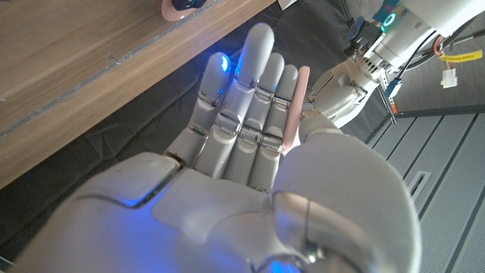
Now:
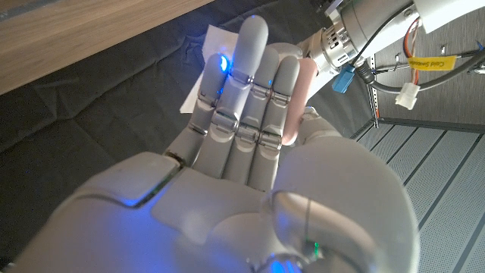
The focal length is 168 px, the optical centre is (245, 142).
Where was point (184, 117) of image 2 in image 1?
hidden
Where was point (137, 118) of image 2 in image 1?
[166, 149]
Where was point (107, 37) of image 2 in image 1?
[140, 86]
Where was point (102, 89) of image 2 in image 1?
[137, 128]
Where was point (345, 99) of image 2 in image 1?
hidden
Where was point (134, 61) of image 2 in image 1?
[160, 101]
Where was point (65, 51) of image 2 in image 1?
[110, 103]
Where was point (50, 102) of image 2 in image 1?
[98, 146]
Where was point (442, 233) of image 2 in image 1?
out of view
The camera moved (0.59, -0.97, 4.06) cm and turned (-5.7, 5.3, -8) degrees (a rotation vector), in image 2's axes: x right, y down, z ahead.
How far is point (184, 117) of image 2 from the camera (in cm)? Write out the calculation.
Same point in image 1: hidden, so can't triangulate
Depth ≈ 58.8 cm
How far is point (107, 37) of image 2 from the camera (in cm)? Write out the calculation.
Same point in image 1: (140, 86)
Lens distortion: small, but non-square pixels can throw off triangulation
Depth ≈ 40.8 cm
